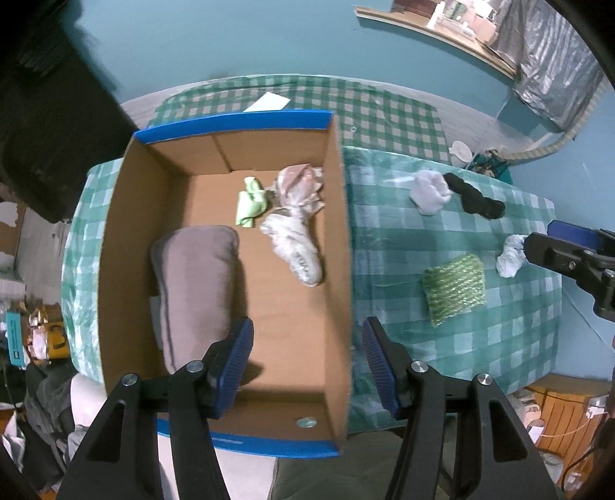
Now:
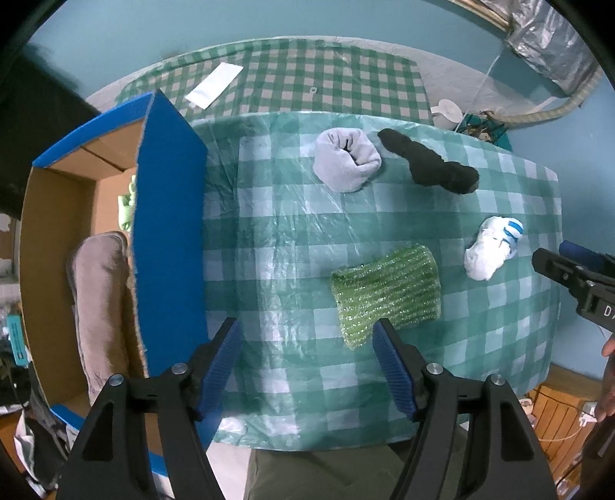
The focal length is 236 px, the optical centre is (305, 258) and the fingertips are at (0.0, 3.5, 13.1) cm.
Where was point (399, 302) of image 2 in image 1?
[463, 291]
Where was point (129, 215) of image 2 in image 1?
[254, 210]
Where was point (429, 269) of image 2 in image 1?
[479, 268]
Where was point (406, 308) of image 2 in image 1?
[466, 296]
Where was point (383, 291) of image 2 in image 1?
[454, 283]
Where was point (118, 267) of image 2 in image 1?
[231, 259]
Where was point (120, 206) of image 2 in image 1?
[243, 201]
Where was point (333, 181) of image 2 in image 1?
[426, 206]
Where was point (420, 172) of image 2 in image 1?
[469, 204]
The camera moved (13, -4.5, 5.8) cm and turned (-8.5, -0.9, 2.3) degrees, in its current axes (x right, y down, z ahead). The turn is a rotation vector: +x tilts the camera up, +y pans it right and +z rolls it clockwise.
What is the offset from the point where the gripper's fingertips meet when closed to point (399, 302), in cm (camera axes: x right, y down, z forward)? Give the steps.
In image 1: (463, 291)
Lens distortion: too large to triangulate
Estimated depth ≈ 20.8 cm
Right of the camera ≈ 8.9 cm
Down from the camera ≈ 4.1 cm
Offset = (right, down, depth) - fingertips = (8.9, 4.1, 20.8) - (0.0, 3.5, 13.1) = (8.9, 0.6, 7.7) cm
Between the fingers? no
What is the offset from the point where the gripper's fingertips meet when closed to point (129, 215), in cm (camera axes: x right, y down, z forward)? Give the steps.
In image 1: (254, 210)
Lens distortion: too large to triangulate
Estimated depth ≈ 19.9 cm
Right of the camera ≈ -19.1 cm
Down from the camera ≈ -4.7 cm
Offset = (right, down, depth) - fingertips = (-19.1, -4.7, 19.9) - (0.0, 3.5, 13.1) = (-19.1, -8.2, 6.8) cm
Between the fingers? no
